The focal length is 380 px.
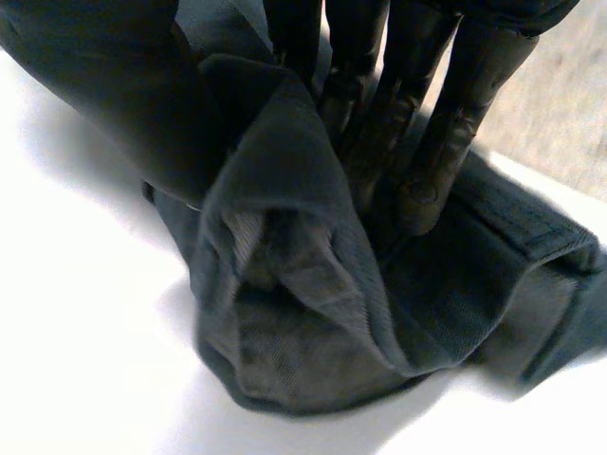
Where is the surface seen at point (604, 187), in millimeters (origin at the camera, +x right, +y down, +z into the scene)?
(424, -52, 515)

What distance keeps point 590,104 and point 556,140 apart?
0.192ft

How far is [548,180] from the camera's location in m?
0.543

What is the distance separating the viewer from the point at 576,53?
1.654ft

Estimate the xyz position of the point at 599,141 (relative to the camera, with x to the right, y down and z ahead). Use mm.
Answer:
(412, -114, 509)

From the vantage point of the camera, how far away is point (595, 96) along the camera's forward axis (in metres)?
0.501

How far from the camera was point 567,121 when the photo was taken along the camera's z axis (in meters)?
0.526

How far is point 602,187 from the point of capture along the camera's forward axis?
1.695 feet

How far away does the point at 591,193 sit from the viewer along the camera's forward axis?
0.526 m

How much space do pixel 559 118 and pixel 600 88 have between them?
55mm

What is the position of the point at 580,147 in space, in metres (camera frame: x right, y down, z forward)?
(0.397, -0.109, 0.523)

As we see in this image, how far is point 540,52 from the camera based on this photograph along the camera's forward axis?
1.734ft

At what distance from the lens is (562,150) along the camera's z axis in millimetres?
537

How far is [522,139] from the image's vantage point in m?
0.567

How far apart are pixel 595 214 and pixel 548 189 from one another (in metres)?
0.063
